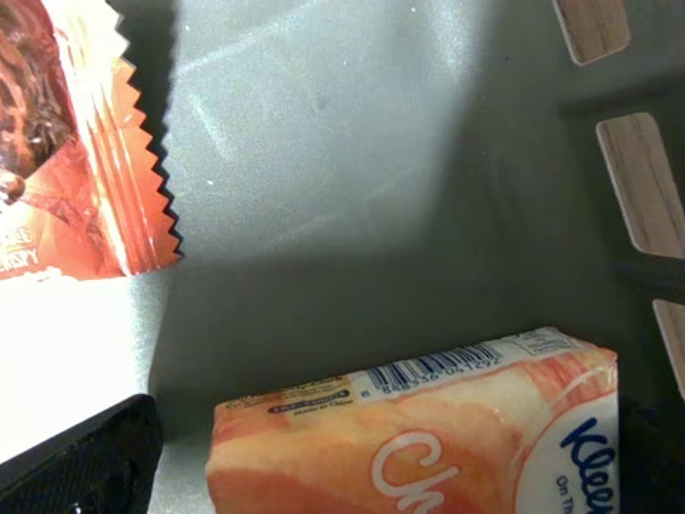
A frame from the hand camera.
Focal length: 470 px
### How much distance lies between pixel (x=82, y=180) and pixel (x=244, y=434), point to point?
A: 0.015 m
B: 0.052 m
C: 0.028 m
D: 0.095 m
B: 0.052 m

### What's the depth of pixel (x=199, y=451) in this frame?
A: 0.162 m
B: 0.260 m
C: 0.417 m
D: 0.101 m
D: 0.101 m

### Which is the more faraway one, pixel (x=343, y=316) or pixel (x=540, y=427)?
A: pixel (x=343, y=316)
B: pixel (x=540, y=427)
A: pixel (x=343, y=316)

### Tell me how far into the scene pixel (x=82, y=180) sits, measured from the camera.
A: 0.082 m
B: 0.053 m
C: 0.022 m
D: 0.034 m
A: 0.082 m

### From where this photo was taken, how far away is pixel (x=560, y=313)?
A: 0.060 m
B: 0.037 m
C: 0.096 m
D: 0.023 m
C: 0.096 m

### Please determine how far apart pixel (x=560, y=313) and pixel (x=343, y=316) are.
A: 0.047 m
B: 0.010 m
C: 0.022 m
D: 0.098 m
A: 0.047 m

